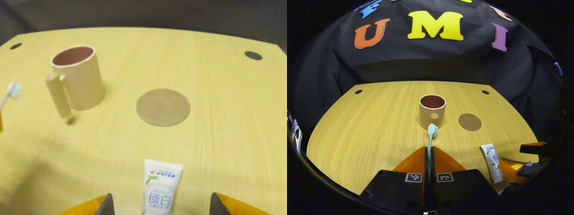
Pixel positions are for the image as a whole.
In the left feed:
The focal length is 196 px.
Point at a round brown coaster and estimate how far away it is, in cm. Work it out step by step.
Pixel: (163, 107)
Opposite edges: (136, 107), (190, 107)
Size in pixels = 190 - 136 = 54 px
Physical size ≈ 8.8 cm
Depth = focal length * physical size / size in pixels = 196 * 8.8 / 54 = 31.9 cm
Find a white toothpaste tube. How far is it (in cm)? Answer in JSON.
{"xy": [154, 214], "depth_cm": 16.9}
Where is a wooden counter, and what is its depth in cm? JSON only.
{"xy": [262, 142], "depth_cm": 26.9}
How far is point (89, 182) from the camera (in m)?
0.208
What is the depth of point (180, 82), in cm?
36.9
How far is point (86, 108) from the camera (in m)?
0.297
